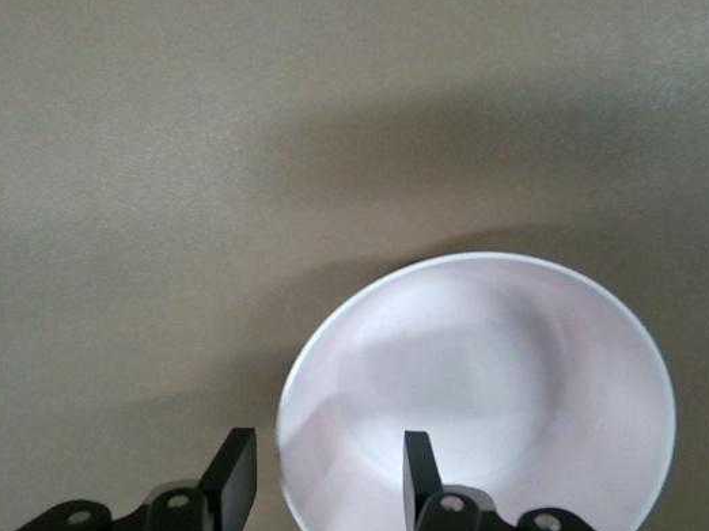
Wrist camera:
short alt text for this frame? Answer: Gripper over a pale bowl
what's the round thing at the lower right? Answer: It's a pale pinkish-white bowl.
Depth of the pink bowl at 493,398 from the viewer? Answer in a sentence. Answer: It's about 19.3 cm away.
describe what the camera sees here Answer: Two black gripper fingers reach in from the bottom edge, one of them over a pale pinkish-white bowl on a plain grey-brown surface with soft shadows.
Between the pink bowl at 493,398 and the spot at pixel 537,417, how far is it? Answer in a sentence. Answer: That's roughly 1.8 cm.
